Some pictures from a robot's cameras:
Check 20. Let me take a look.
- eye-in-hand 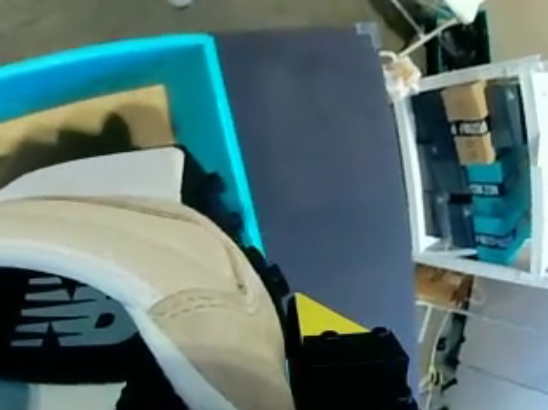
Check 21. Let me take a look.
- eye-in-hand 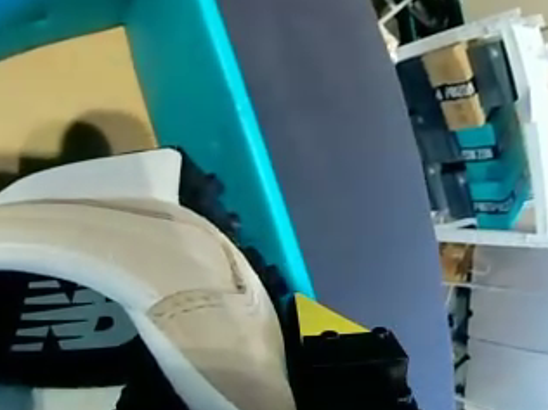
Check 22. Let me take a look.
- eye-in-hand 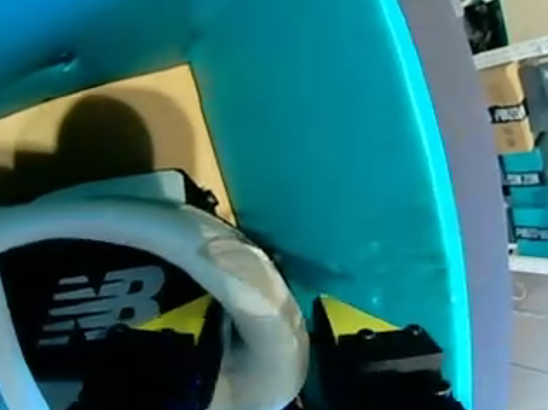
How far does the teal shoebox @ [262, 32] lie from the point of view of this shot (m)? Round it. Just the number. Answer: 0.12
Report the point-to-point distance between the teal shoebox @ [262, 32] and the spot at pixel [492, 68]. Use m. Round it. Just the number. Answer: 1.18
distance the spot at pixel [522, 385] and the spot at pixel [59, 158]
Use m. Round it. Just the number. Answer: 2.31
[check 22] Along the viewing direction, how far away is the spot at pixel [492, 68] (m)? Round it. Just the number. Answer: 0.98
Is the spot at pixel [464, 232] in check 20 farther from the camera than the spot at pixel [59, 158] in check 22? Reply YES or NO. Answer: YES
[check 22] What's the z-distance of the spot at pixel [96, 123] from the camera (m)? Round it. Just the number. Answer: 0.17
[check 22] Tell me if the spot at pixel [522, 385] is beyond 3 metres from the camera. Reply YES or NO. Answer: NO
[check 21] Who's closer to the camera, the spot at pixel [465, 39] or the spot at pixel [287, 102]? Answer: spot at pixel [287, 102]
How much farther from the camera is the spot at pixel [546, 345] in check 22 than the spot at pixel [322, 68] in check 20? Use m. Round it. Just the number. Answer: 0.97
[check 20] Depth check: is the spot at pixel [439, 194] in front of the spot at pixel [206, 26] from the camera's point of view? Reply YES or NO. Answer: NO
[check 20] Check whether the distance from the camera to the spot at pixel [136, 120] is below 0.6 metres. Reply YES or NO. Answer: YES
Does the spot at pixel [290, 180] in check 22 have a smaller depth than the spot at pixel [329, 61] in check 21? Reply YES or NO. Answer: YES
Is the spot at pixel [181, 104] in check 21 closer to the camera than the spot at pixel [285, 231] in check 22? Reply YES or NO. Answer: NO
